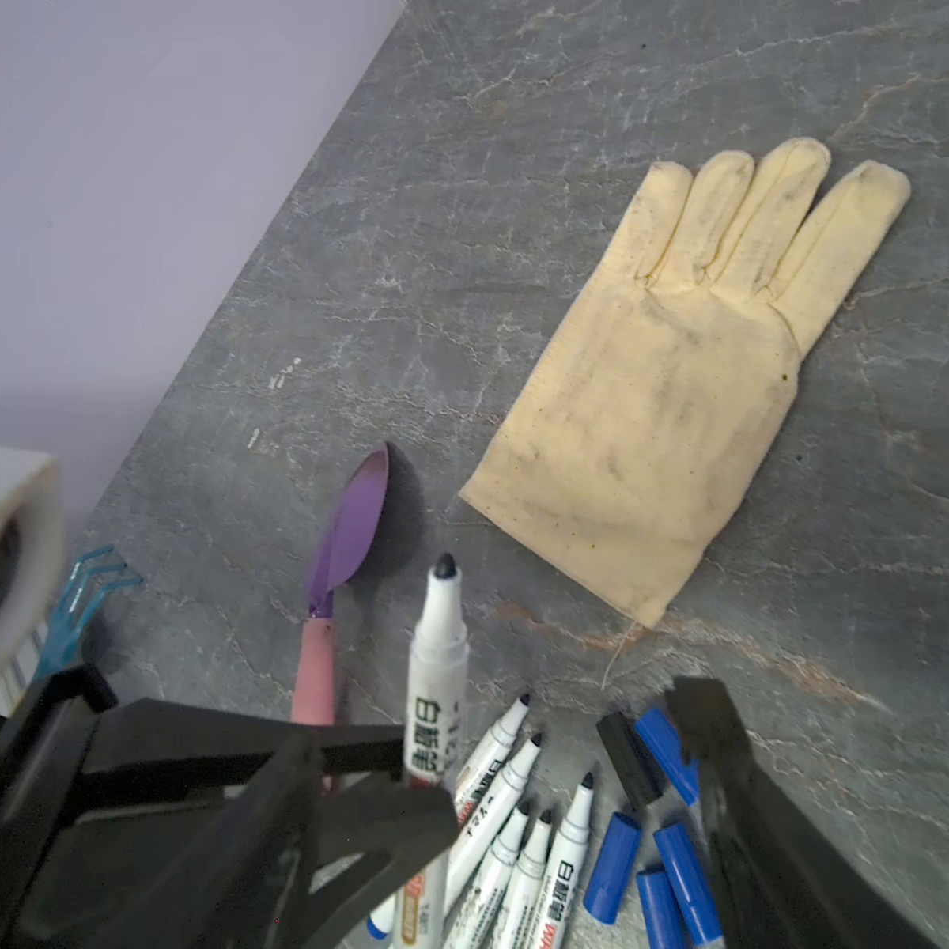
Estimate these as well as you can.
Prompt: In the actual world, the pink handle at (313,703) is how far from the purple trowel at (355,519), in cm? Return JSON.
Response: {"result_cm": 9.7}

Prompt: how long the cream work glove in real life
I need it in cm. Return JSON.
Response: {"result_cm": 24.4}

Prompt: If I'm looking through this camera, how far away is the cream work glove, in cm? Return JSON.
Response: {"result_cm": 27.3}

